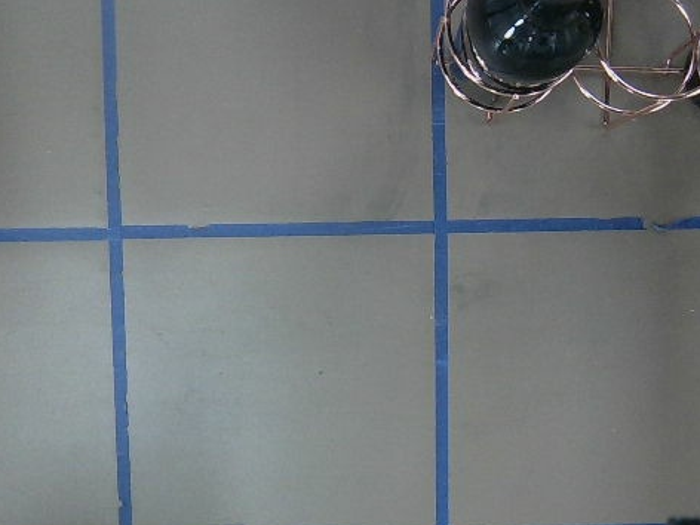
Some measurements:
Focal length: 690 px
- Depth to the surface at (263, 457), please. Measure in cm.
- 53 cm
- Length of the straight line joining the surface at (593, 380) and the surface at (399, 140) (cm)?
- 24 cm
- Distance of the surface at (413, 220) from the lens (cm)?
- 52 cm
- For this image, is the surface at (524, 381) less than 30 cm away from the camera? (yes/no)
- no
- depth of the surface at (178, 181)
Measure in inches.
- 21 in
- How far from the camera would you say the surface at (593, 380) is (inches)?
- 20 in
